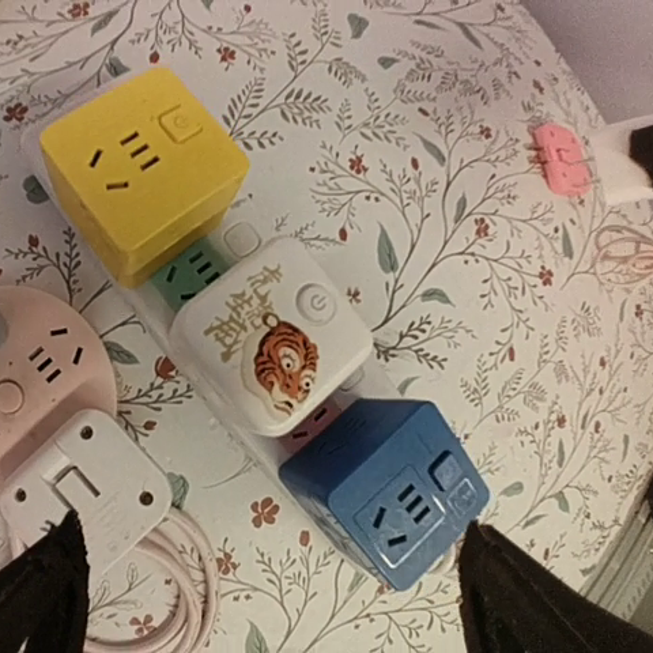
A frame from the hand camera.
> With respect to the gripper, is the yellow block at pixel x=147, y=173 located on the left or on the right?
left
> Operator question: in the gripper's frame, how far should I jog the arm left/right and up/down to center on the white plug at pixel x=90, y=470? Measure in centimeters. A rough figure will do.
left by 7cm, down by 4cm
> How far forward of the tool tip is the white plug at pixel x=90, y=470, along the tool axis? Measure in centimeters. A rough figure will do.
roughly 6cm
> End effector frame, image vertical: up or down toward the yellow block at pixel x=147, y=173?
up
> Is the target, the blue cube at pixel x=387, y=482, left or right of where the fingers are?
right
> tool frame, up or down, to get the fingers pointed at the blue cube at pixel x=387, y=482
down
